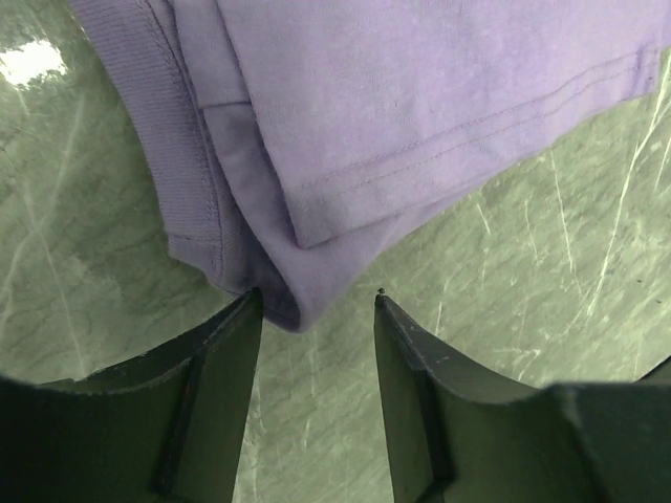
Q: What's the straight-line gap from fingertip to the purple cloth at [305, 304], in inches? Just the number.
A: 0.4
